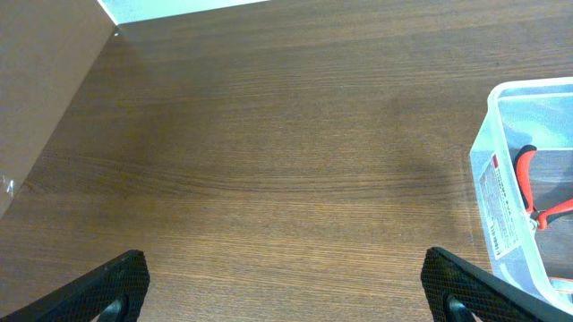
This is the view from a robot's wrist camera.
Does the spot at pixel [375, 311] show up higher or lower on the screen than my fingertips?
lower
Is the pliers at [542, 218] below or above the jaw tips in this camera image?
above
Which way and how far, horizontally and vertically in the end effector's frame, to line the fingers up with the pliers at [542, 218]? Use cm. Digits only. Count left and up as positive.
(-24.3, -9.7)
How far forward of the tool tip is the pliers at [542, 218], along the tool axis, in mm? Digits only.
152
